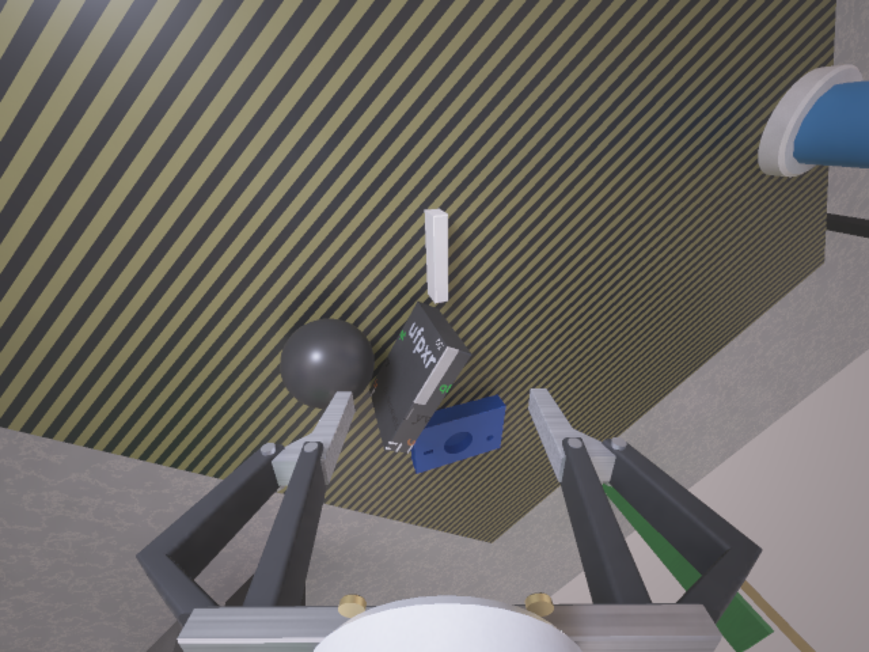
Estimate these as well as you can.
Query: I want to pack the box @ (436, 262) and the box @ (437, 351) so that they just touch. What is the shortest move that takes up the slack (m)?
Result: 0.009 m.
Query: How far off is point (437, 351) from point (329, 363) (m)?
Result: 0.073 m.
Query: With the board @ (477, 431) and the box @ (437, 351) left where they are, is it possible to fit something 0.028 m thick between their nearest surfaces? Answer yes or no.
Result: Yes.
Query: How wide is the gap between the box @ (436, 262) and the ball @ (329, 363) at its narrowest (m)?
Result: 0.060 m.
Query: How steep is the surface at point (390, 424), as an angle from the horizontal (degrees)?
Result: 89°.
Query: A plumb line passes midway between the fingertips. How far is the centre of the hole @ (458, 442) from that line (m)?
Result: 0.204 m.
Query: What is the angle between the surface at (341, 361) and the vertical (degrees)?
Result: 52°.
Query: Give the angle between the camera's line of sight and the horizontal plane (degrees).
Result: 54°.
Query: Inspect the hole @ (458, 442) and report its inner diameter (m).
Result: 0.035 m.
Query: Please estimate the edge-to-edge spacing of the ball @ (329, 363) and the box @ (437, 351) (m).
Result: 0.023 m.
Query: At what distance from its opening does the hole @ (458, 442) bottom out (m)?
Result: 0.012 m.
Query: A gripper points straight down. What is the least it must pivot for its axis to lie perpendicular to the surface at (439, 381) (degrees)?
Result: 0°.
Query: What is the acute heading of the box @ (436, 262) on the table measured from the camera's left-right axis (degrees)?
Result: 89°.
